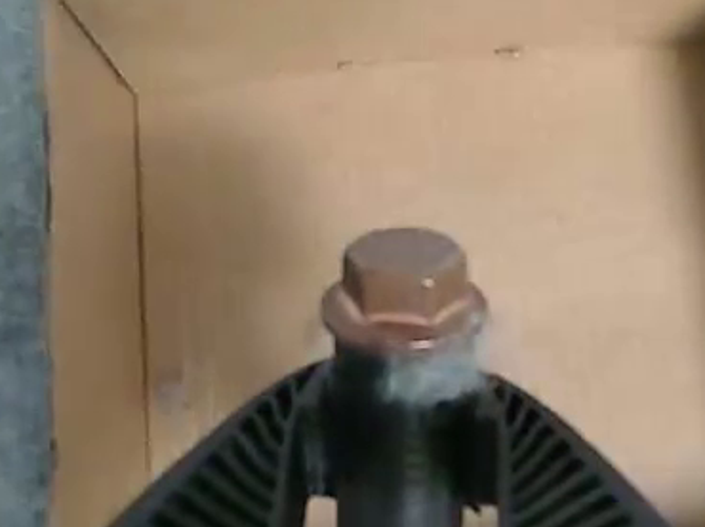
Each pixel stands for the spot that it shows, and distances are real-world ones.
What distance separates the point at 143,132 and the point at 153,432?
0.240ft

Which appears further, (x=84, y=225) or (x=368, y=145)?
(x=368, y=145)

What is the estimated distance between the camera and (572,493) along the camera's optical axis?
0.097m

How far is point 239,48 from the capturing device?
0.201m

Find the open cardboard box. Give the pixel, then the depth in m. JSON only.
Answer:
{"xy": [201, 153], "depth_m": 0.217}

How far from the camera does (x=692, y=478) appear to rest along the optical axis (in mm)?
192

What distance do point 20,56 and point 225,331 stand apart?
0.092 metres

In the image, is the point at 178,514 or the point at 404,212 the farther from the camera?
the point at 404,212

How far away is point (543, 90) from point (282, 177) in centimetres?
7.0

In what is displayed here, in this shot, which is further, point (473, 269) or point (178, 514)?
point (473, 269)

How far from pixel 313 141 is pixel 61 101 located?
0.062 meters

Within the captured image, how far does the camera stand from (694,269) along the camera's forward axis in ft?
0.660

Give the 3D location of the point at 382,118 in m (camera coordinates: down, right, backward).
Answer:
(-0.036, 0.007, -0.215)

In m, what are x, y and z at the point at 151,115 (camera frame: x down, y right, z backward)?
(-0.037, -0.050, -0.220)

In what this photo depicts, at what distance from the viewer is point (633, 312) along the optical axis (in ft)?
0.658

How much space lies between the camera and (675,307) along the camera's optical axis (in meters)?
0.200

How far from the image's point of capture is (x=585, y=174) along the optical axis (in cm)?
20.9

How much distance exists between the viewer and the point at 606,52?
0.213 metres
